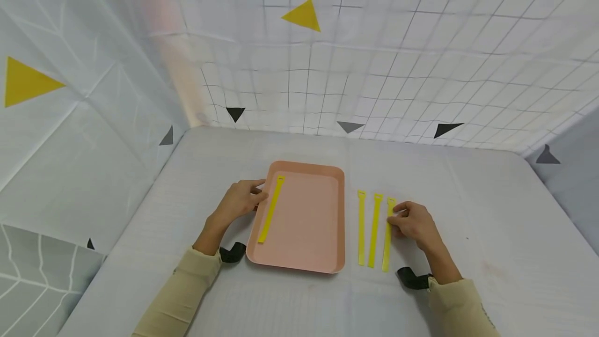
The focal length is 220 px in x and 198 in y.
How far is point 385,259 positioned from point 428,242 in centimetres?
10.5

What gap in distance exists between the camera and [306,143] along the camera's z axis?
66.7 cm

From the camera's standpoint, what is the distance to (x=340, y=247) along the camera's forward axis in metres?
0.447

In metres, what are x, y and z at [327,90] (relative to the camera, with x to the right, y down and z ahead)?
(0.082, -0.211, 0.535)

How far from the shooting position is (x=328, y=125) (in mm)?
639

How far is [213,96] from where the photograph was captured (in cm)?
59.0

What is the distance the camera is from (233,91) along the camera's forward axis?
55.0 centimetres

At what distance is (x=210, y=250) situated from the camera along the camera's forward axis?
1.217ft

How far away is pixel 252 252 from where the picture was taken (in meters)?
0.446

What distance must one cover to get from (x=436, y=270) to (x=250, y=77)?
551 millimetres

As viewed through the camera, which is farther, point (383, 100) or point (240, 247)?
point (383, 100)

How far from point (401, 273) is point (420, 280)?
1.58 inches

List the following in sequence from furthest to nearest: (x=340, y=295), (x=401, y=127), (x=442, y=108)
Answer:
(x=401, y=127)
(x=442, y=108)
(x=340, y=295)

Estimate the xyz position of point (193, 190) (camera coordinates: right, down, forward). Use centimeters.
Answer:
(-23.5, 5.3, 52.3)

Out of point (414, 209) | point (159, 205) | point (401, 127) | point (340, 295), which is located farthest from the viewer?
point (401, 127)

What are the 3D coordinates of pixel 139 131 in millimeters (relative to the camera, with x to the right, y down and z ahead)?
(-314, -86, 455)

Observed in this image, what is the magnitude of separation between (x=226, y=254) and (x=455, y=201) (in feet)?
1.773

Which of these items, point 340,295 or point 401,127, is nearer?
point 340,295

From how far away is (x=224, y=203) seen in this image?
1.358ft

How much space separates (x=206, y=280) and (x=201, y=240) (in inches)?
2.76

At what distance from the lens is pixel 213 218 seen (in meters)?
0.393

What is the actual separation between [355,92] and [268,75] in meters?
0.211

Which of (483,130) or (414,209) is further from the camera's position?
(483,130)
